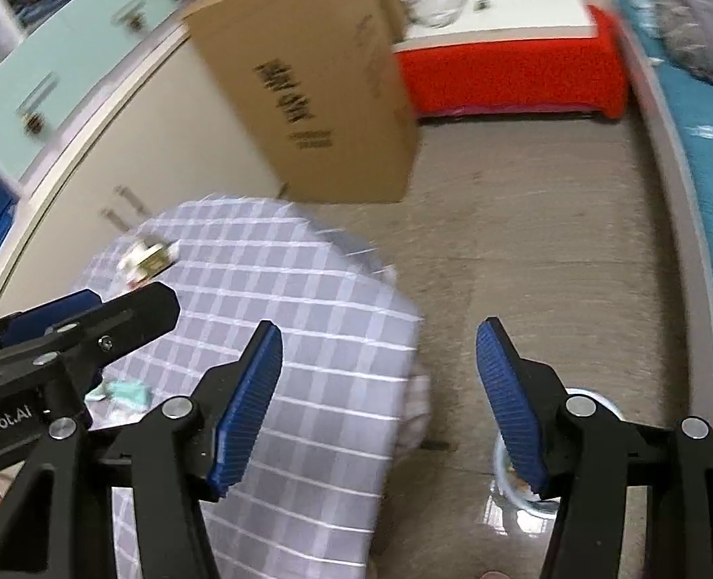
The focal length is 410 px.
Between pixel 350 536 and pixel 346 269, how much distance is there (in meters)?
0.253

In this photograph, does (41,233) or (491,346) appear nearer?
(491,346)

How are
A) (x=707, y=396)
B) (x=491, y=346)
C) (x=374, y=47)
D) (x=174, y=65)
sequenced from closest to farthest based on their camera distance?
1. (x=491, y=346)
2. (x=707, y=396)
3. (x=174, y=65)
4. (x=374, y=47)

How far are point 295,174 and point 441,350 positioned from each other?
0.776 meters

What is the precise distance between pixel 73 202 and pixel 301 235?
2.185 ft

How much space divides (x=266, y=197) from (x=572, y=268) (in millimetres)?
1038

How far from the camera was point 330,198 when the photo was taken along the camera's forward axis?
1.441m

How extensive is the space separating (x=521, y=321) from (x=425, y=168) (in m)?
0.669

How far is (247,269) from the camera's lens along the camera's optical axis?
0.459 m

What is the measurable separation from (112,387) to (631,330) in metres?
1.094

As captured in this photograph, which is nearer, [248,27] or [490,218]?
[248,27]

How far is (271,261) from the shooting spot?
45.2 centimetres

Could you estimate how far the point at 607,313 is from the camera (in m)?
0.939

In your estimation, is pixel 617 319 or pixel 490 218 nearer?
pixel 617 319

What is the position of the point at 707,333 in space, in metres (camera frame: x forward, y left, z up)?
(0.509, -0.585, -0.106)

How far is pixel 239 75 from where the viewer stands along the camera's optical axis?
1.033m

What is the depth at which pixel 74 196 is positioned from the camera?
758 mm

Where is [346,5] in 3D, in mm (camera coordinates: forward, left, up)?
(858, 36, 708)

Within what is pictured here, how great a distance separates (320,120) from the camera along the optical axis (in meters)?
1.128

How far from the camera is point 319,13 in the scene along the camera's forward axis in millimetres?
800

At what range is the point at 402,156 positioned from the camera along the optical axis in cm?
130.4

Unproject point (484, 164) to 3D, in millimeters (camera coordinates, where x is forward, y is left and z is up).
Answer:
(1319, -440, 423)

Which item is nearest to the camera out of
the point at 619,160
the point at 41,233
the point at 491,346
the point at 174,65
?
the point at 491,346
